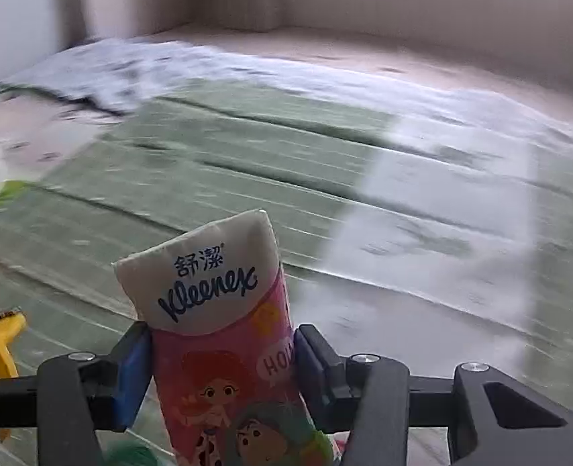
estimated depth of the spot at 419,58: 166.2 cm
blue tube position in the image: Blue tube not visible
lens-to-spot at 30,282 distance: 61.3 cm
